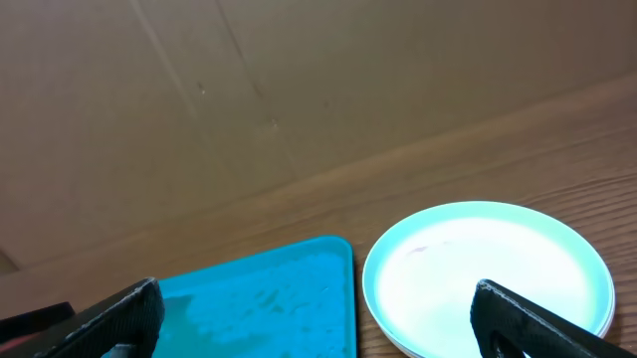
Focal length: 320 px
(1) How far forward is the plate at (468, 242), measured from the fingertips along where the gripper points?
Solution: 7.9 in
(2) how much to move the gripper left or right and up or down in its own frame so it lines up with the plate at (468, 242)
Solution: right by 6.1 in, down by 4.9 in
